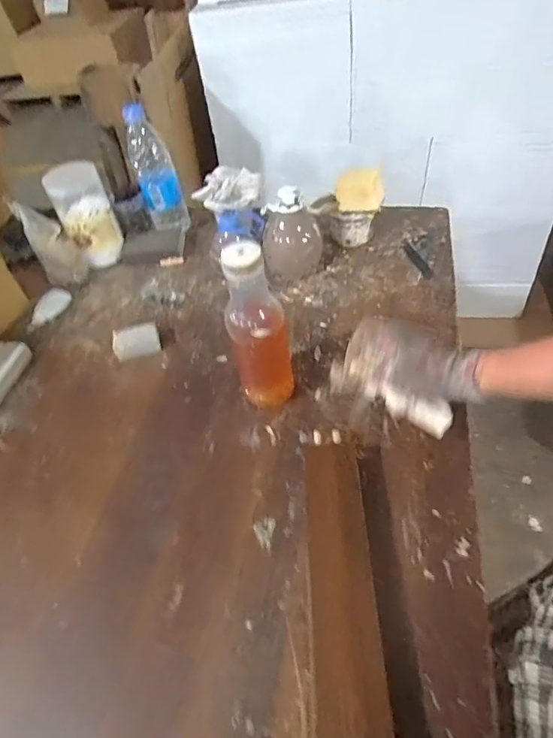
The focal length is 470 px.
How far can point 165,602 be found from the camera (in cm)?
43.9

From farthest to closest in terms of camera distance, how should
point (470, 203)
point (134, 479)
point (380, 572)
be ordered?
point (470, 203), point (134, 479), point (380, 572)

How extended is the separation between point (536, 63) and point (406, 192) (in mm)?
386

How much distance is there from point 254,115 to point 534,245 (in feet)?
2.773

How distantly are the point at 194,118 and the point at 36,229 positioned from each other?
2.056 feet

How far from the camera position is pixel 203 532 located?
48.0 centimetres

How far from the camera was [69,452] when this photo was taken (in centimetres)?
54.9

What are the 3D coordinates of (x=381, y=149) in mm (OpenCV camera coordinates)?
(265, -556, 1186)

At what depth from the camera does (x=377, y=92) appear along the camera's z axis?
3.516ft

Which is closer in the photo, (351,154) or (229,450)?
(229,450)

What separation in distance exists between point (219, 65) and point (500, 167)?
0.718 m

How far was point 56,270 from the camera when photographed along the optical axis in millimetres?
738

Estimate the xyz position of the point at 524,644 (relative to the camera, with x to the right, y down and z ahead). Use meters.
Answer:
(0.210, 0.233, 0.396)

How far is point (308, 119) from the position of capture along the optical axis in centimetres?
114.1

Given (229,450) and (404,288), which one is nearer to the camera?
(229,450)

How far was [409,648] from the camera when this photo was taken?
1.302ft

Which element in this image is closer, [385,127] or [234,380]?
[234,380]

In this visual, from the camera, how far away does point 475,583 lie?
1.388ft

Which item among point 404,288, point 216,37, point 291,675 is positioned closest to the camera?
point 291,675

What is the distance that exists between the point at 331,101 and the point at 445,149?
0.308 m

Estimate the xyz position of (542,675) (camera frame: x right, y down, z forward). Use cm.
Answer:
(19.0, 21.9, 33.5)

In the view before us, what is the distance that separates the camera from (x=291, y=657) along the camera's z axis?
0.396 meters

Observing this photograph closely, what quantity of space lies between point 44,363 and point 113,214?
0.281 meters
